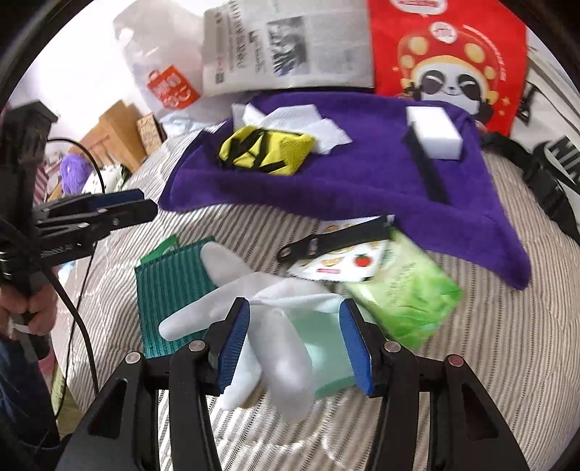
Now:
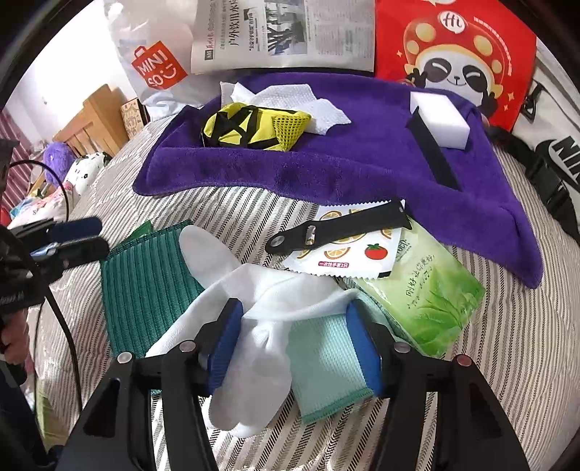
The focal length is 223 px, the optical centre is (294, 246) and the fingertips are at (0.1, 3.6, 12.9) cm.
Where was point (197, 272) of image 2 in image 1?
[218, 281]
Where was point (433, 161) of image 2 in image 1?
[426, 175]
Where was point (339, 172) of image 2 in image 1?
[338, 192]
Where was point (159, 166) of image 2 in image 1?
[181, 185]
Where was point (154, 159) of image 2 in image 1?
[177, 179]
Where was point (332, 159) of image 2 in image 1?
[332, 182]
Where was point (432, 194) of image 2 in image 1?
[419, 208]
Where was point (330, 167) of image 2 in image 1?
[330, 188]
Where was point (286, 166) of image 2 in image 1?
[292, 187]
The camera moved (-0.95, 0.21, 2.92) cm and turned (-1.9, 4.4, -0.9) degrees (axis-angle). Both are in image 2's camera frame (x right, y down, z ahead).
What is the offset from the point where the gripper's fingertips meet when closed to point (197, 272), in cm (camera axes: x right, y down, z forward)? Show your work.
Same point in image 1: (218, 281)
Lens distortion: small
Corrected for the turn = (218, 281) rotated by (1.9, -4.4, 0.9) degrees = (198, 273)
Disparity in x = 198 - 197 = 1 px, too small to triangulate
Estimated depth ≈ 12.4 cm
Right of the camera ≈ -5.8 cm
Down from the camera ≈ 1.6 cm
Offset = (right, down, depth) - fingertips = (-5.8, 1.6, 12.4) - (0.1, 3.6, 12.9) = (-5.9, -2.0, -0.5) cm
Between the fingers? no
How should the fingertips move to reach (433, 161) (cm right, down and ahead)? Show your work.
Same point in image 1: (426, 175)
Lens distortion: too large to triangulate
Estimated depth ≈ 16.3 cm
Right of the camera ≈ 12.6 cm
Down from the camera ≈ -7.7 cm
Offset = (right, down, depth) - fingertips = (12.6, -7.7, 16.3) - (0.1, 3.6, 12.9) = (12.5, -11.3, 3.4) cm
Between the fingers? no
